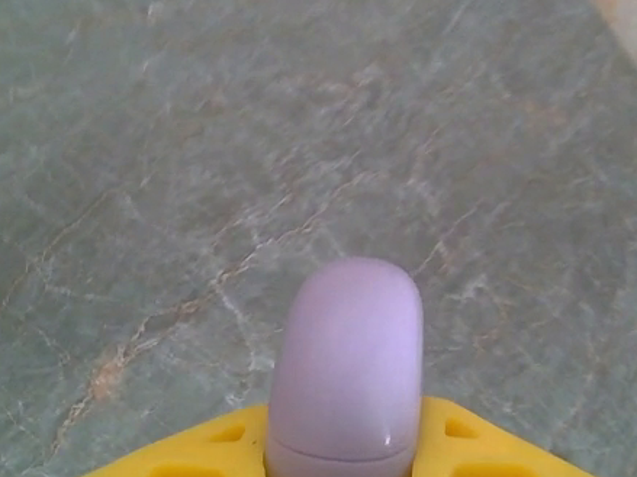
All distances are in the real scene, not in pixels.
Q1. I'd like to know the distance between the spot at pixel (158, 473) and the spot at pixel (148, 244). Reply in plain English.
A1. Estimated: 8.0 inches.

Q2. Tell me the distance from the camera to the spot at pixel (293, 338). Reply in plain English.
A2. Depth: 3.0 inches.

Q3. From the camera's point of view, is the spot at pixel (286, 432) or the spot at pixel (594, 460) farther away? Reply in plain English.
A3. The spot at pixel (594, 460) lies farther out.

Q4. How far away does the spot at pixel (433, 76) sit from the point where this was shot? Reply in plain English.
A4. 16.1 inches, roughly.

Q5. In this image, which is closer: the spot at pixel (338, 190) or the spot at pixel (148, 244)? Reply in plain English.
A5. Going with the spot at pixel (148, 244).

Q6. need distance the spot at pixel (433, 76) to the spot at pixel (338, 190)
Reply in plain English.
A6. About 5.6 inches.

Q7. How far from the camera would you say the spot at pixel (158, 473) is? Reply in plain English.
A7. Depth: 2.7 inches.

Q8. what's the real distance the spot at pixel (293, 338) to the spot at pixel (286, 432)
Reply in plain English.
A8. Estimated: 0.5 inches.

